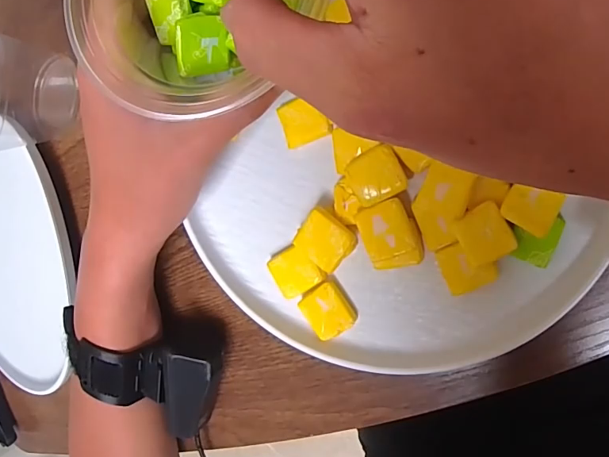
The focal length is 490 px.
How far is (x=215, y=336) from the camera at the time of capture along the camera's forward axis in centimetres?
29.0

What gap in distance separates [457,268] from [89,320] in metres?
0.193

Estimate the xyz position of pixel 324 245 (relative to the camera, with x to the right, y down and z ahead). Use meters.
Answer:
(0.009, 0.008, 0.220)

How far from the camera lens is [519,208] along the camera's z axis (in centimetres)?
18.1

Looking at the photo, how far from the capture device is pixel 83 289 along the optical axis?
0.247 metres

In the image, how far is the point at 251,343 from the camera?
0.279 m

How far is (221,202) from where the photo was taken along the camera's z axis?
25.3cm

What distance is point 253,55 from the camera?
11.6cm

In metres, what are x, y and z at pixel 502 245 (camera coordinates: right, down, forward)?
(0.081, 0.008, 0.189)

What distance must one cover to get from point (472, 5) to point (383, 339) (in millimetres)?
178

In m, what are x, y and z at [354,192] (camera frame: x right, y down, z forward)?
(0.023, -0.016, 0.216)

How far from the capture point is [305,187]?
0.236m

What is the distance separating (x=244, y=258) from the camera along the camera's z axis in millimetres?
249

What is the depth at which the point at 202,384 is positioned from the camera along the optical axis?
26.1cm
